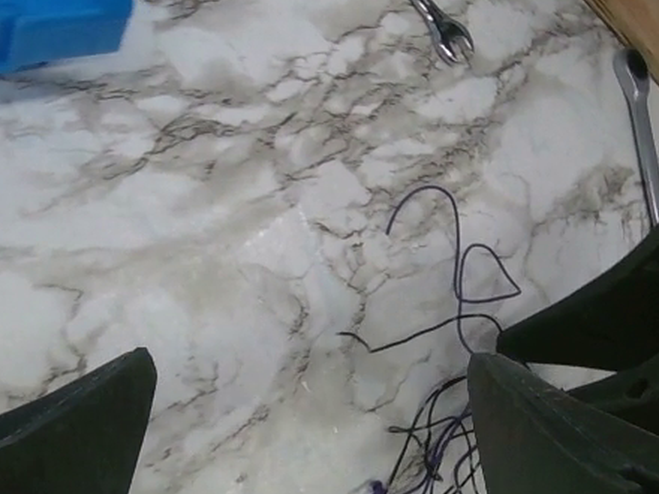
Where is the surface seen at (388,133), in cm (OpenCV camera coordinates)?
(3.4, -6.4, 34.0)

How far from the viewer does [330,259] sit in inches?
11.83

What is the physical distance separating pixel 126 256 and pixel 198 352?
5.1 centimetres

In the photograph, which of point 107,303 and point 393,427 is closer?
point 107,303

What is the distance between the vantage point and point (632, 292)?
268 mm

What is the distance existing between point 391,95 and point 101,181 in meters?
0.174

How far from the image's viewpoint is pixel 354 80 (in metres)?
0.337

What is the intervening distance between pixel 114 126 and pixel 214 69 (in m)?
0.060

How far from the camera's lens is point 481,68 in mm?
392

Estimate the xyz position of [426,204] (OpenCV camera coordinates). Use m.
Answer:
(0.056, -0.024, 0.341)

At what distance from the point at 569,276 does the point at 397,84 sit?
0.559 feet

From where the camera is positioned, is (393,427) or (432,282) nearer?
(393,427)

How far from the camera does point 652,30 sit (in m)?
0.490

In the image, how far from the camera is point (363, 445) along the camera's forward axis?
0.931 feet

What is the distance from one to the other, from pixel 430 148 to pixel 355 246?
0.281 feet

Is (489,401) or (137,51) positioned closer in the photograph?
(489,401)

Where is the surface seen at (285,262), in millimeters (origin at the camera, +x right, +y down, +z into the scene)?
(-21, 8, 288)

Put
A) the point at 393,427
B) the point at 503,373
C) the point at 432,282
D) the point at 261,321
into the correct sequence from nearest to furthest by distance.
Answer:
the point at 503,373 < the point at 261,321 < the point at 393,427 < the point at 432,282

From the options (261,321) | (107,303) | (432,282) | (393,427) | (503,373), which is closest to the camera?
(503,373)

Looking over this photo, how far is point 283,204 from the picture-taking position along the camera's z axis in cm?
29.6

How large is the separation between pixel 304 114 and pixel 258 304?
0.106 metres

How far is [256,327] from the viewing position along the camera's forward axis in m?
0.272

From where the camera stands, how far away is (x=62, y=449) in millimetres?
96
